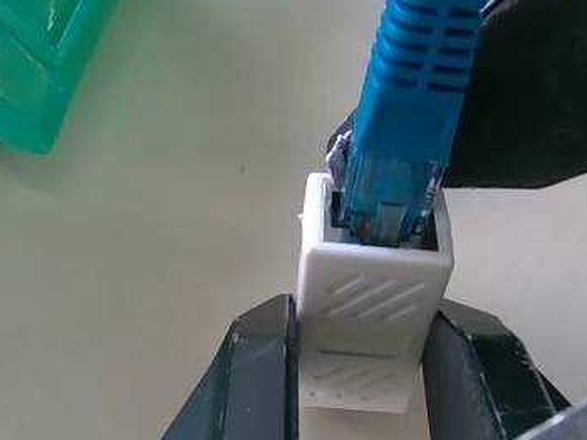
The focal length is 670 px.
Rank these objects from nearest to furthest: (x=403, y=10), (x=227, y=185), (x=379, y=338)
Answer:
(x=403, y=10), (x=379, y=338), (x=227, y=185)

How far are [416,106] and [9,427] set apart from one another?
0.09 metres

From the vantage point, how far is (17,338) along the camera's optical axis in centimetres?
11.7

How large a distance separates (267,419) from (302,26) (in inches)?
4.72

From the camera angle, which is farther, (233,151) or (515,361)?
(233,151)

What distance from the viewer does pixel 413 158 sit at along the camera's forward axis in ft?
0.24

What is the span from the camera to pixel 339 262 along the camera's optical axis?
0.274 feet

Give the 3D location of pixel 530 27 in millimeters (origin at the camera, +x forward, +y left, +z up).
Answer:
(75, -26, 21)

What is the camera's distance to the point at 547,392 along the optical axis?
0.07 metres

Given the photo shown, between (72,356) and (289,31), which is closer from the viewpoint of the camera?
(72,356)

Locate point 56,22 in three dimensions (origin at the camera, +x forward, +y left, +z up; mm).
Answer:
(115, 40, 33)

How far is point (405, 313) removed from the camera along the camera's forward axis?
8.8cm

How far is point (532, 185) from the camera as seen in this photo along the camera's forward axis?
0.09 meters

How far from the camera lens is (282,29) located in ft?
0.54

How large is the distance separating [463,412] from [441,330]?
0.60 inches

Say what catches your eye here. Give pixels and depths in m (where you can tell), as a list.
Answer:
- small white coupler (373, 308): 0.087 m
- blue cable (415, 113)

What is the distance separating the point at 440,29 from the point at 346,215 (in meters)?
0.03

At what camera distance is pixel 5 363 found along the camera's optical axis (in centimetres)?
11.4
